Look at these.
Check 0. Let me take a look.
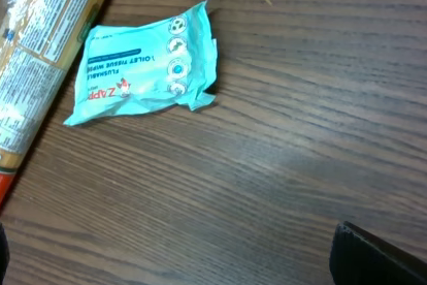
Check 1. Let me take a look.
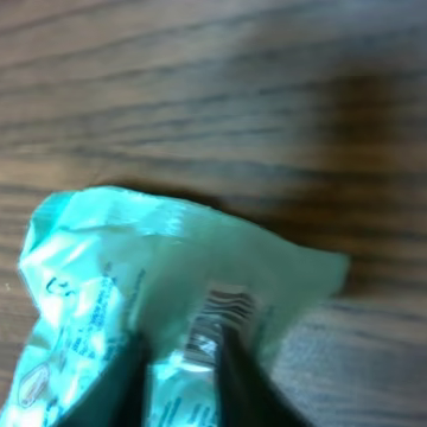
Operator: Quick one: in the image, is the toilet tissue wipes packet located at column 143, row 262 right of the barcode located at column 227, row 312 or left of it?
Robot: left
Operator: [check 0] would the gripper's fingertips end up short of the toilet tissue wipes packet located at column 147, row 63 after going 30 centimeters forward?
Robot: no
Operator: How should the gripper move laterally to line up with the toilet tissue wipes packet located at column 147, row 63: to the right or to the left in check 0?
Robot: left
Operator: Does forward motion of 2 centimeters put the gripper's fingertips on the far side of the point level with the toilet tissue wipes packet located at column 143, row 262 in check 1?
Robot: yes
